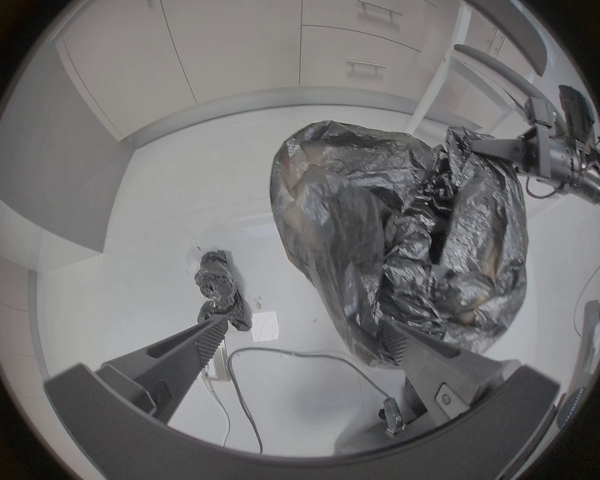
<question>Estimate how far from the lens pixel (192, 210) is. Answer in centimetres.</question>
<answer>40.1cm</answer>
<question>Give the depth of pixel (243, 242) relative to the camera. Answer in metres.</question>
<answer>0.376m</answer>
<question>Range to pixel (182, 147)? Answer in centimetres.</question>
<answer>48.3cm</answer>
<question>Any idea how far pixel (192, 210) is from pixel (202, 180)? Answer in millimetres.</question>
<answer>104mm</answer>
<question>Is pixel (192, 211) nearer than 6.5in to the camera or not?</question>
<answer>nope</answer>
